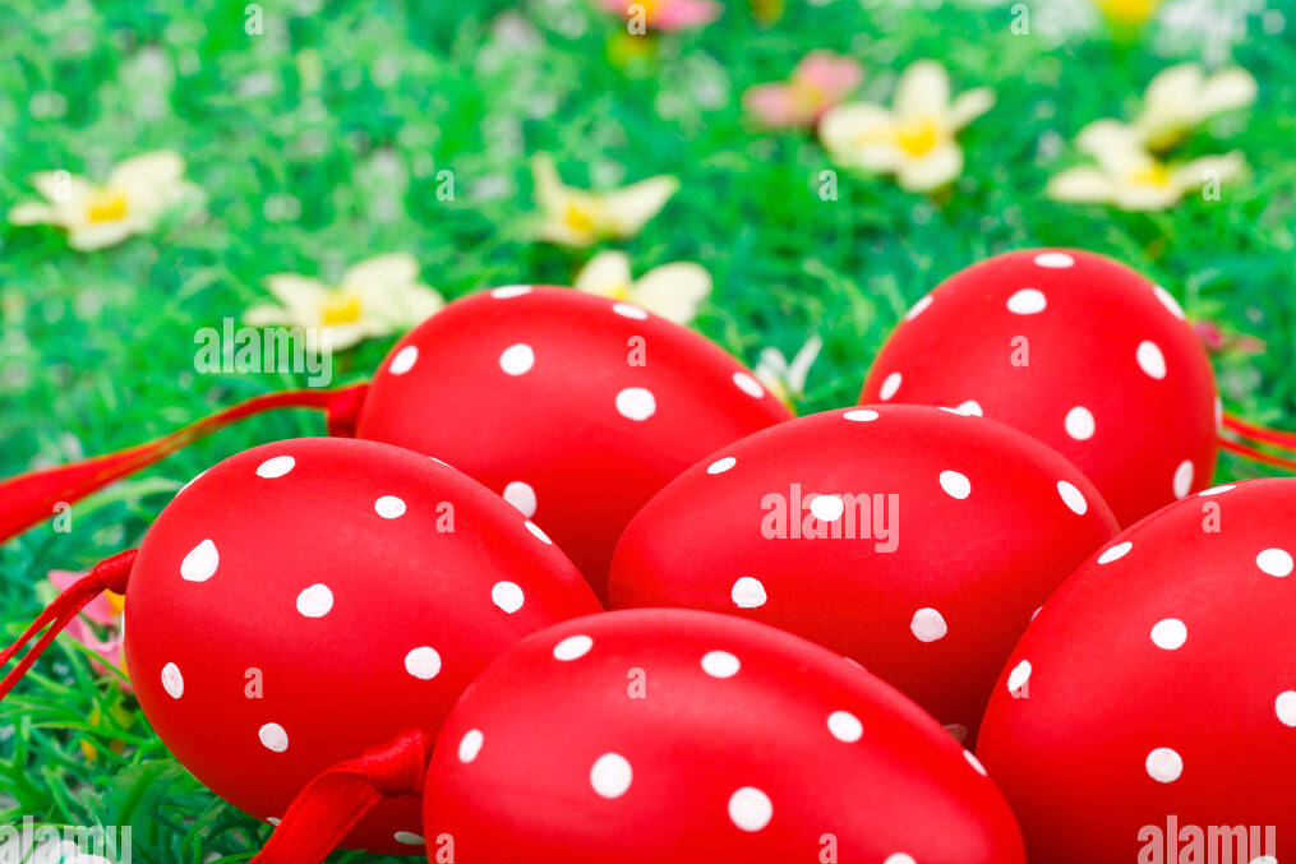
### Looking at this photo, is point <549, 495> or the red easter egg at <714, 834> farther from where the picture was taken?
point <549, 495>

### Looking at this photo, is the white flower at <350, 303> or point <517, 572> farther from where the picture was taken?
white flower at <350, 303>

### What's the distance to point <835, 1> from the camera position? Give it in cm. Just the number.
48.1

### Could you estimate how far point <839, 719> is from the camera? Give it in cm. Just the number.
24.8

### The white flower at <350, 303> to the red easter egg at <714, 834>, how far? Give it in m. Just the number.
0.164

